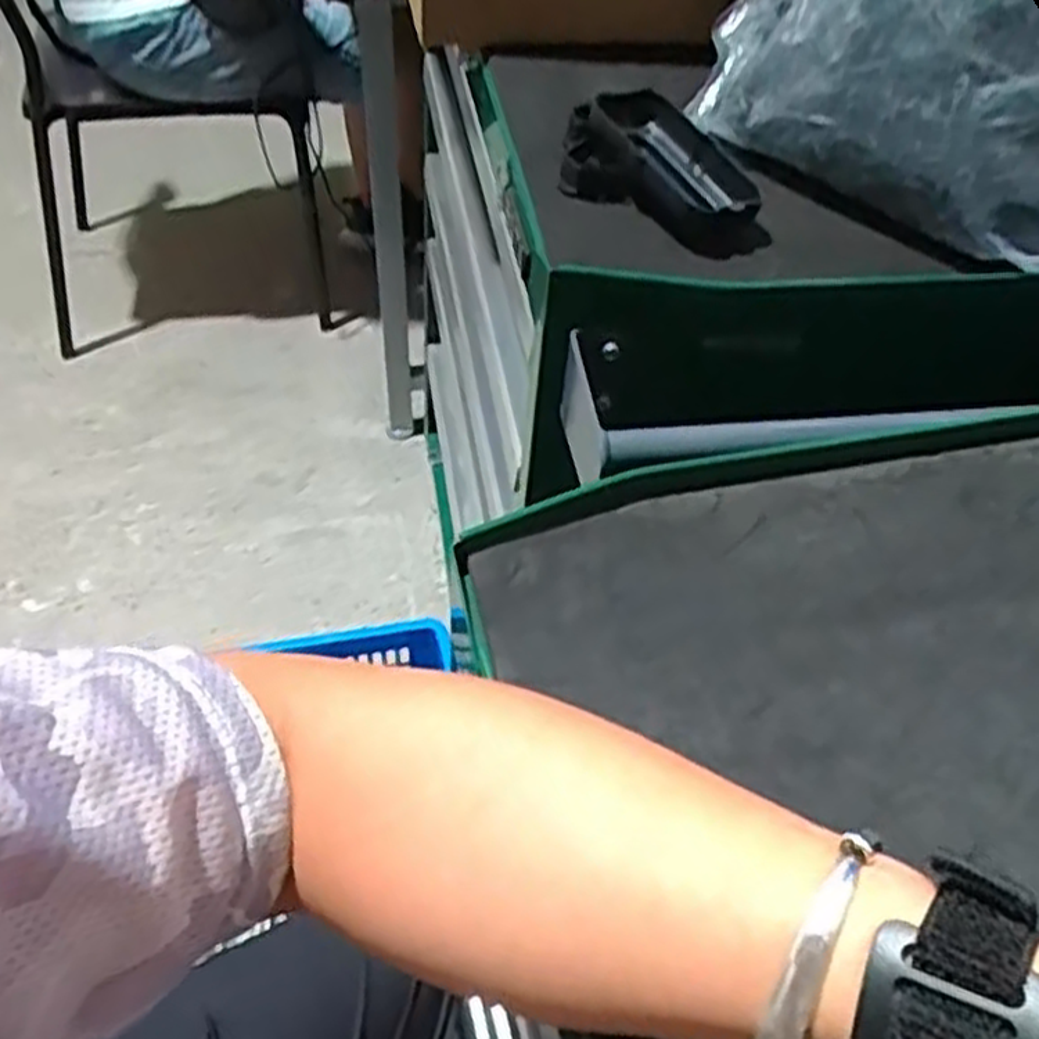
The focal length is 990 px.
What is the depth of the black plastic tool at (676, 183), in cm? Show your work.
Opposite edges: (563, 146), (769, 237)
Real span across the view ≈ 12.5 cm
Apparent span = √((769 − 563)² + (237 − 146)²) = 225 px
Depth = focal length × real span ÷ apparent span = 990 × 12.5 ÷ 225 = 55.0 cm
